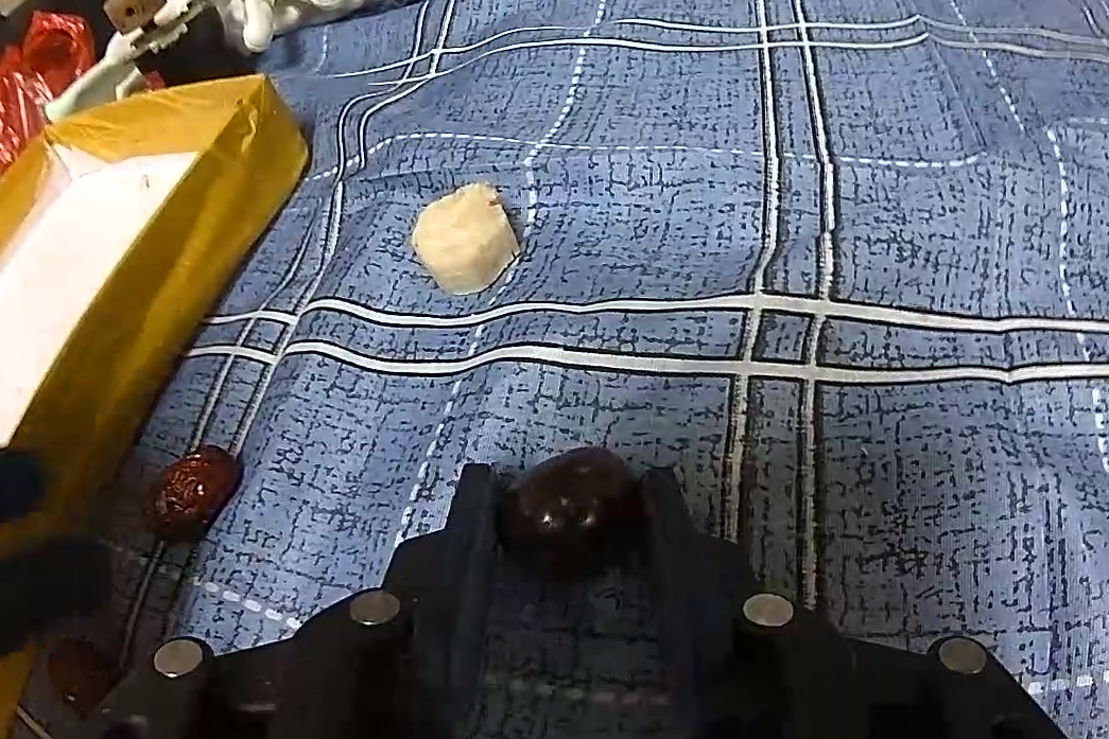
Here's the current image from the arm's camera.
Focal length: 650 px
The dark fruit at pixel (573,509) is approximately 3 cm in width.
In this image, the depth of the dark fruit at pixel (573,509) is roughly 11 cm.
